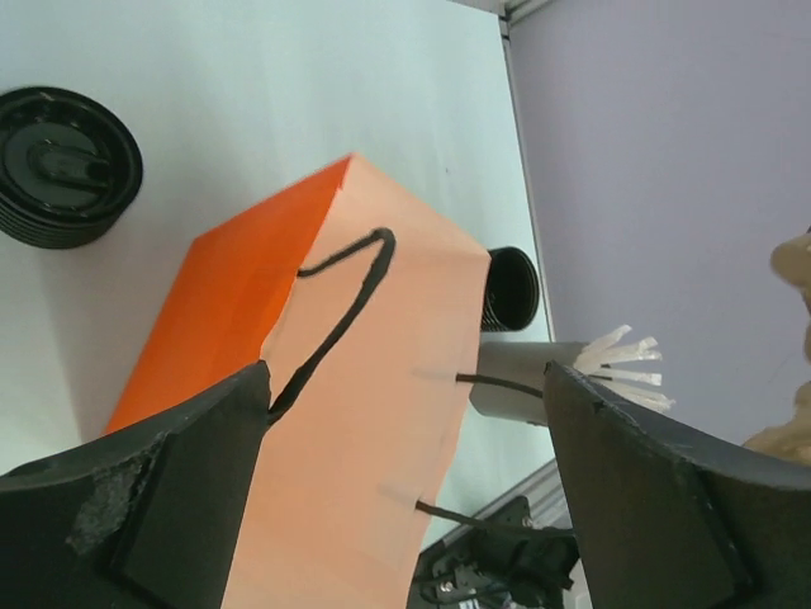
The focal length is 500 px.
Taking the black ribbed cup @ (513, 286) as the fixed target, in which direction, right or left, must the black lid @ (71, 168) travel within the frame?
right
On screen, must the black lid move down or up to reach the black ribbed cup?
down
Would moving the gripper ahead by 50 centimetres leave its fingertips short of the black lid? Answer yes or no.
no
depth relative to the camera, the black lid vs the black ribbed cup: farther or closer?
closer
